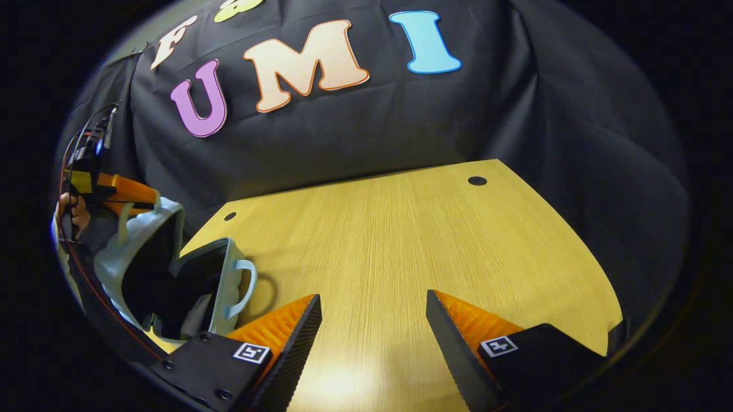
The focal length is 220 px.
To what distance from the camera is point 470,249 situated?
0.364m

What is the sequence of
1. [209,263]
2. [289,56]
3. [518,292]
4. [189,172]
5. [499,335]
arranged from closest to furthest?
1. [499,335]
2. [518,292]
3. [209,263]
4. [289,56]
5. [189,172]

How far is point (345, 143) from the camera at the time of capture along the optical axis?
26.21 inches

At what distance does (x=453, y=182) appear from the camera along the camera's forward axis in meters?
0.589

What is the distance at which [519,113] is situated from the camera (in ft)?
1.810

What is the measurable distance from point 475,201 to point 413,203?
16.1 cm

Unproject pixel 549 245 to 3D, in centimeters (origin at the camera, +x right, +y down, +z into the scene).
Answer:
(35.0, 8.6, 29.4)

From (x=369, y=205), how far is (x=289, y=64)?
57.3 cm

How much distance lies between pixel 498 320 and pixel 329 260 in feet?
1.244

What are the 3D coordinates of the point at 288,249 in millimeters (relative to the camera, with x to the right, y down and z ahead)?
(-189, 120, 488)

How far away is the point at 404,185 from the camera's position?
2.102ft

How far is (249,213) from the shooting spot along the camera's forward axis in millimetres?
702

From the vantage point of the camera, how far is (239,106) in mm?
569

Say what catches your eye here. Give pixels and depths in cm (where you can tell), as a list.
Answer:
- yellow wooden table [409,241]: 43.1 cm
- small pale-blue suitcase [143,261]

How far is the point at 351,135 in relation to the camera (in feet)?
2.138

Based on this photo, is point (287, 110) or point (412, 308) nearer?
point (412, 308)

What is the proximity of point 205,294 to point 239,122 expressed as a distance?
621 mm

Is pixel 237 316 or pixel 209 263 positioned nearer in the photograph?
pixel 237 316
